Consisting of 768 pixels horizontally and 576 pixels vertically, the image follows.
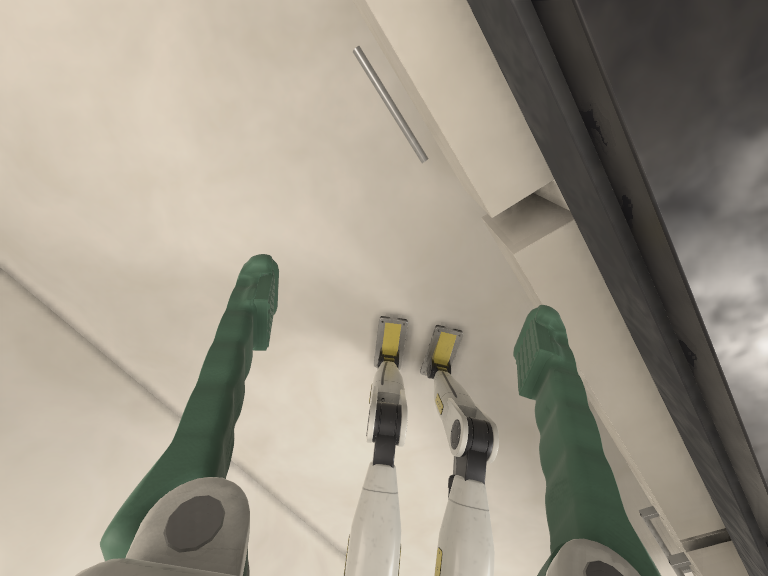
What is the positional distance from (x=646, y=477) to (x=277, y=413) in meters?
1.314

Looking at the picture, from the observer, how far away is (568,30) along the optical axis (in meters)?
0.205

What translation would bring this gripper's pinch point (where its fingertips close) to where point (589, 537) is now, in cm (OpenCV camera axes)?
(3.6, 4.5, -10.2)

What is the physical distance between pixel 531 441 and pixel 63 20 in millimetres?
2127

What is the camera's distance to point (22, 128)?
3.445ft

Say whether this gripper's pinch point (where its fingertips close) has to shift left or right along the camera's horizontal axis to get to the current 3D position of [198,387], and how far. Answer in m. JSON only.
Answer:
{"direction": "left", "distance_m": 0.059}

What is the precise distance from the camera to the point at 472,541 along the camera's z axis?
2.194 feet

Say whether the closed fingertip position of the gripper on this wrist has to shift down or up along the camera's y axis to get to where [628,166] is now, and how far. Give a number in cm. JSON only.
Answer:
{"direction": "up", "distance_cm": 9.2}

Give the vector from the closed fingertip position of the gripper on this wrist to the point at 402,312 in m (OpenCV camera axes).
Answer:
(0.059, 0.080, 1.063)

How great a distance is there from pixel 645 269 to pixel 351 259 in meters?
0.936

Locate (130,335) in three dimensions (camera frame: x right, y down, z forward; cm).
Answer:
(-101.7, 19.1, 135.9)

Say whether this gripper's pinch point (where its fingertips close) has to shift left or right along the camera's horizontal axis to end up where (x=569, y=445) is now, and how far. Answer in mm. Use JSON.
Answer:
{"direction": "right", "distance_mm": 45}

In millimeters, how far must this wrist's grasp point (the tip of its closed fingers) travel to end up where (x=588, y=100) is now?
195

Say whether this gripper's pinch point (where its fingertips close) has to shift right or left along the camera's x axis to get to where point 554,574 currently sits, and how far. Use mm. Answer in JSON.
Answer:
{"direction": "right", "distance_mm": 24}

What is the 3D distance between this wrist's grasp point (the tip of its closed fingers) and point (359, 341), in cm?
114.9

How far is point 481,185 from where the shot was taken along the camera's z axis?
638 mm

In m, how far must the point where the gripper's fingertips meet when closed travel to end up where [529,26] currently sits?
0.216

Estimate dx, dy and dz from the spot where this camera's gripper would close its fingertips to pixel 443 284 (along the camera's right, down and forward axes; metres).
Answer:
(0.199, -0.022, 1.007)

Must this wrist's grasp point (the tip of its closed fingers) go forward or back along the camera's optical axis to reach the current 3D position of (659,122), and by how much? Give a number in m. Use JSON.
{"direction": "forward", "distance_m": 0.030}

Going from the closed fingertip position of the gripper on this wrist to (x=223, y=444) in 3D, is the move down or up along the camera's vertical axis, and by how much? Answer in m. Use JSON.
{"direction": "down", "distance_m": 0.028}
